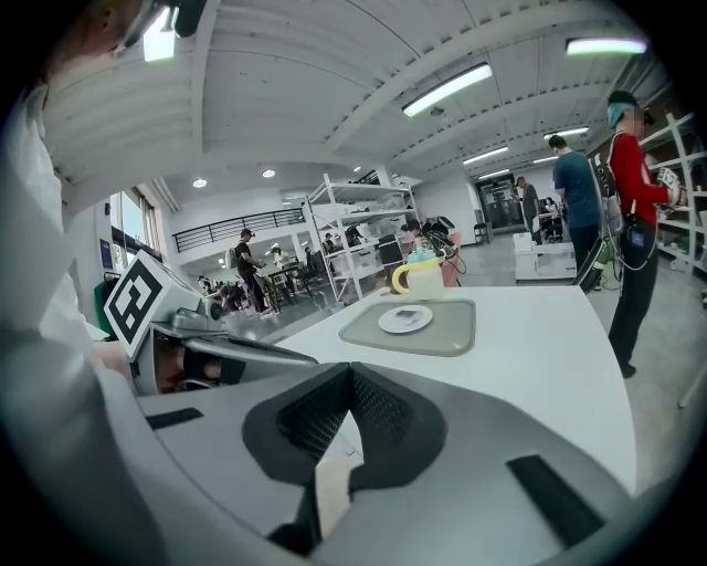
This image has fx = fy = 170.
- In terms of depth, which comes first from the camera: the plate seen at [404, 321] or the surface at [425, 375]?
- the surface at [425, 375]
- dist the plate seen at [404, 321] to the surface at [382, 191] (centimeters)?
- approximately 270.7 centimeters
- The surface at [301, 304] is how far from the camera (centimeters)?
- approximately 313.0 centimeters
- If I'm looking through this camera, how far away is the surface at [488, 305] (centimeters)?
- approximately 38.5 centimeters
- which one closer to camera, the surface at [373, 404] or the surface at [424, 324]?
- the surface at [373, 404]
- How far away does the surface at [382, 191] sit from the point where this was shot (centimeters)?
- approximately 258.8 centimeters
- If I'm looking through this camera, how far away is the surface at [394, 251] (centimeters)?
- approximately 67.1 centimeters
- The surface at [301, 304] from the surface at [424, 324], distance (centimeters)?
- approximately 300.2 centimeters
